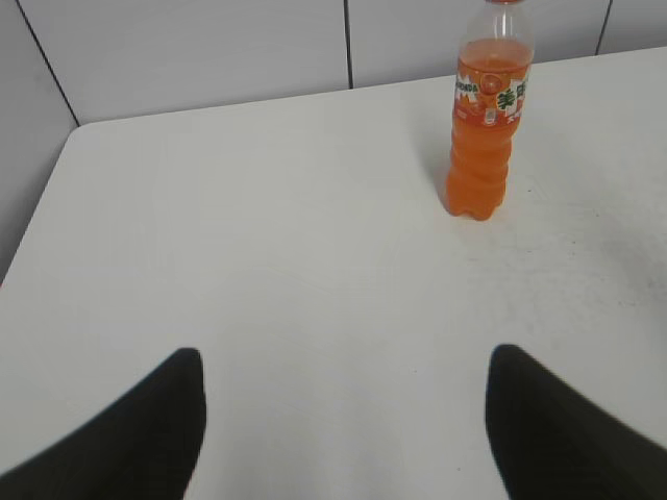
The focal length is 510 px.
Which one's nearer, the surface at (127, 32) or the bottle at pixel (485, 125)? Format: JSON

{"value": "bottle at pixel (485, 125)"}

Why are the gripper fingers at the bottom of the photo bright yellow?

They are not yellow; they are black.

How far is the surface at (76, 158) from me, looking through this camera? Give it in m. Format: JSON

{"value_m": 0.653}

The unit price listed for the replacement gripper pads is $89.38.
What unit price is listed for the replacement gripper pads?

$89.38

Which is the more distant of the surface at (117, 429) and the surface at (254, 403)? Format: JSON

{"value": "surface at (254, 403)"}

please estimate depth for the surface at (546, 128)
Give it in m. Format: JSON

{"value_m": 0.612}

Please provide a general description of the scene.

A plastic bottle of orange liquid stands near the far edge of a plain white surface. Two dark gripper fingers extend into view from the bottom of the photo. The rest of the surface is empty, and pale panels separated by dark lines are visible behind it.

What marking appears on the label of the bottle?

White lettering with green leaf-like accents

